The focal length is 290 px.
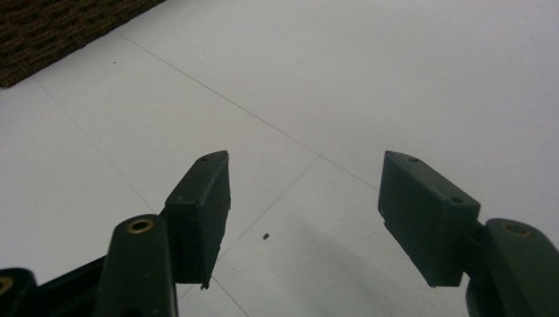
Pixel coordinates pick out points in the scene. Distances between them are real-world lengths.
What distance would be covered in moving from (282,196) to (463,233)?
0.106m

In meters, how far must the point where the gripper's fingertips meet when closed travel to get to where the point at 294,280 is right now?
0.058

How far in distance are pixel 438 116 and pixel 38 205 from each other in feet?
0.871

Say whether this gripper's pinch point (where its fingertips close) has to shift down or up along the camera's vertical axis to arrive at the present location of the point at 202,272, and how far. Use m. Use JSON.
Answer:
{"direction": "down", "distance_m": 0.023}

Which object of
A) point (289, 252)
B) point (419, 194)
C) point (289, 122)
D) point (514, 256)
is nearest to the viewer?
point (514, 256)

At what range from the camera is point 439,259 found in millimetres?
71

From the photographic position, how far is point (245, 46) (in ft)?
0.855

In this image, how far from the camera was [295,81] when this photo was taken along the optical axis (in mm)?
224

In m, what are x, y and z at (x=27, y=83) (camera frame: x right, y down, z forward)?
(-0.239, -0.070, 0.271)

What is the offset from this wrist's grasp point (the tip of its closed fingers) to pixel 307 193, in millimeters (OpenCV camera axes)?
(8, 14, 52)

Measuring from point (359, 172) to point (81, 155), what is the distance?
195 millimetres

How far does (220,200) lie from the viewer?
90mm

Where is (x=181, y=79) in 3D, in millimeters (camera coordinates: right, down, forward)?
(-83, -66, 244)

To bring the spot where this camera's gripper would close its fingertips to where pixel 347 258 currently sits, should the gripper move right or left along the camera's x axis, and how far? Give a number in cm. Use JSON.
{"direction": "right", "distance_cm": 2.5}

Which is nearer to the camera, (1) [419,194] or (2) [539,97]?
(1) [419,194]

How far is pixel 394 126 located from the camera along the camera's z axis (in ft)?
0.606

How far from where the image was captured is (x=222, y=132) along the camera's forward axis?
201mm

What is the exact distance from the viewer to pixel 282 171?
176 millimetres

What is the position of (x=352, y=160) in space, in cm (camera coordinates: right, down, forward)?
(4.5, 0.1, 17.3)

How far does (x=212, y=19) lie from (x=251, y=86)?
0.123 meters

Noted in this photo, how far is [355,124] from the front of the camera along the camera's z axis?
0.190 metres

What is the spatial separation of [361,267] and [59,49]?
1.111 ft

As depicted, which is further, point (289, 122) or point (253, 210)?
point (289, 122)

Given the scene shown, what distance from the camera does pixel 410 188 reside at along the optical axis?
82mm

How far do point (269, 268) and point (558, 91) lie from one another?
213mm

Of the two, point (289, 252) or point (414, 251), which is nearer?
point (414, 251)

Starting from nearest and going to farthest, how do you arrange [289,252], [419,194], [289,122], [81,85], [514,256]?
[514,256] < [419,194] < [289,252] < [289,122] < [81,85]
